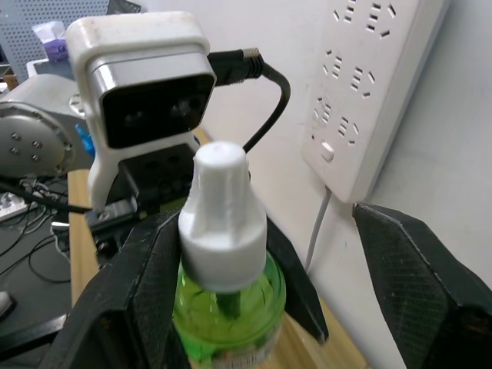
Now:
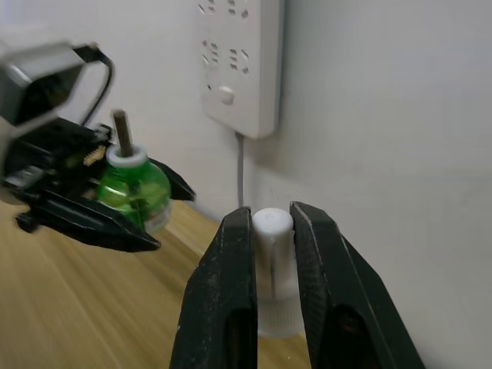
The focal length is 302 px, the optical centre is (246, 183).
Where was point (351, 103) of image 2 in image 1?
[455, 210]
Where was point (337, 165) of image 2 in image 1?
hidden
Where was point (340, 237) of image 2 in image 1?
on the gripper
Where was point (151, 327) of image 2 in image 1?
hidden
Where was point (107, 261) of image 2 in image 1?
hidden
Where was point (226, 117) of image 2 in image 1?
[321, 170]
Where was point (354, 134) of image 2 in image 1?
[448, 239]
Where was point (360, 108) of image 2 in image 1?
[463, 219]
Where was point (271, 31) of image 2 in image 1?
[390, 112]
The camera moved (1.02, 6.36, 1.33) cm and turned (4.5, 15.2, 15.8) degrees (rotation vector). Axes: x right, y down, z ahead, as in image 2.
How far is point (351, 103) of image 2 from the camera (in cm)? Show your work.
In image 1: (455, 210)
Lens distortion: small
With the camera's turn undone = (455, 210) rotated by (-4.5, -15.2, -15.8) degrees = (357, 188)
Parallax in y = 188 - 103 = 85 px
Pixels from centre = 188 - 183 = 5 px
Depth = (focal length * move down - pixels from centre * move ahead) / parallax = (302 * 6.36 - 5 * 1.33) / 85 = (1920.72 - 6.65) / 85 = 1914.07 / 85 = 22.5 cm
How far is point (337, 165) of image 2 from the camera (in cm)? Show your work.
In image 1: hidden, so can't triangulate
Estimated depth: about 25.6 cm
